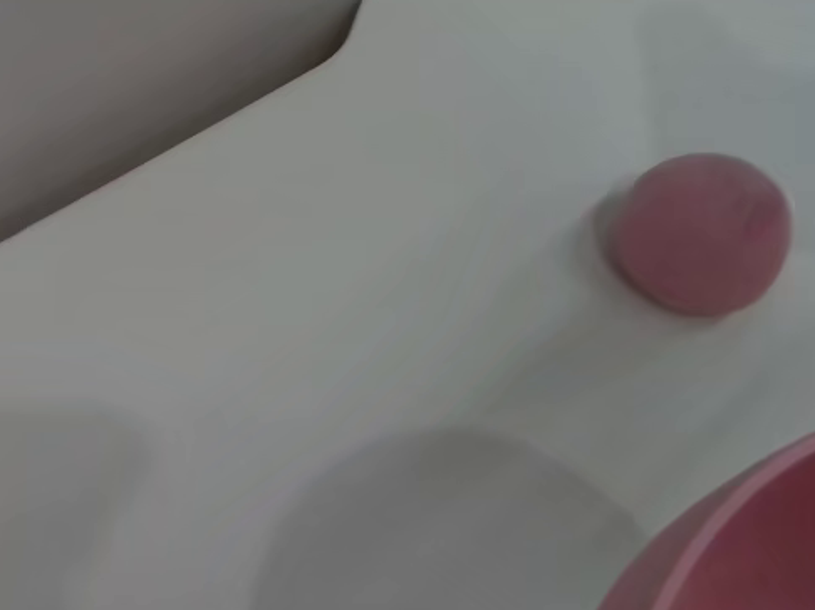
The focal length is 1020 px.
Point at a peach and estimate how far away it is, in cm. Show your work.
Location: (701, 232)
Edge pixels: (636, 292), (768, 176)
Size in pixels = sqrt((768 - 636)**2 + (292 - 176)**2) = 176 px
Physical size ~ 6.6 cm
Distance from the camera = focal length * physical size / size in pixels = 1020 * 6.6 / 176 = 38.2 cm
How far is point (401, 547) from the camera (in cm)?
33.3
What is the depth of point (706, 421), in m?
0.375
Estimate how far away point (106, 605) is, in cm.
31.0
